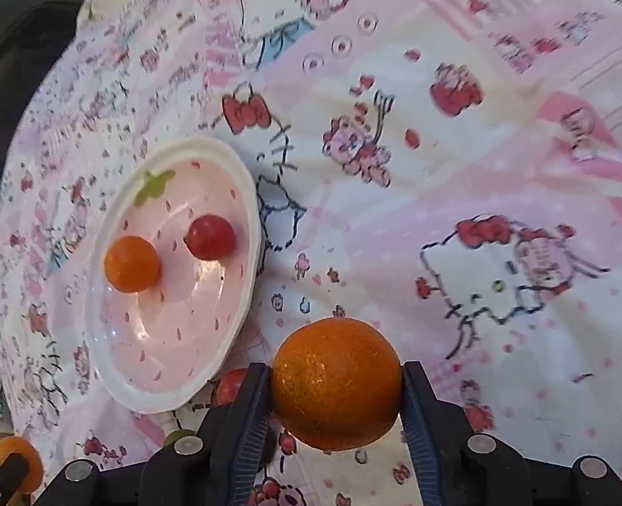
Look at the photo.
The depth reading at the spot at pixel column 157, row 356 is 10.3 in.
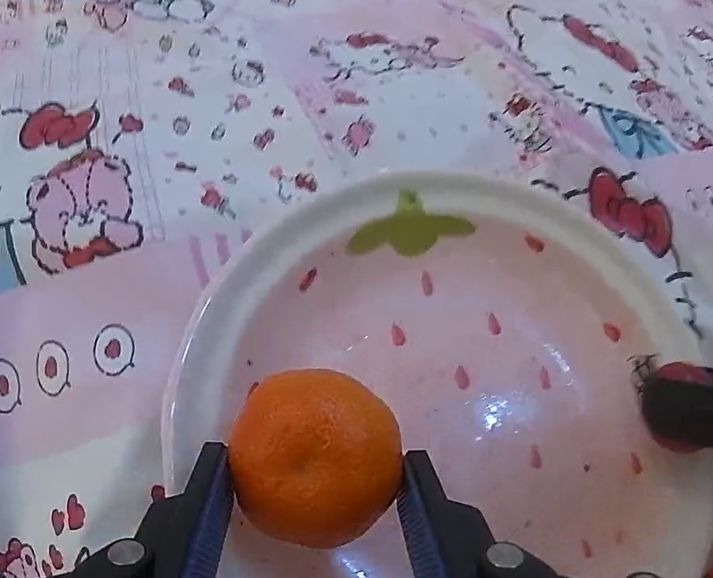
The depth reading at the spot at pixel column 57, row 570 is 4.6 in.
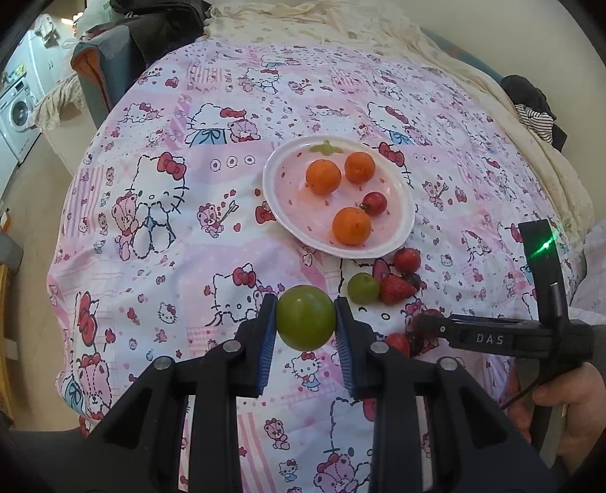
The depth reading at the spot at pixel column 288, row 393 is 6.2 in.
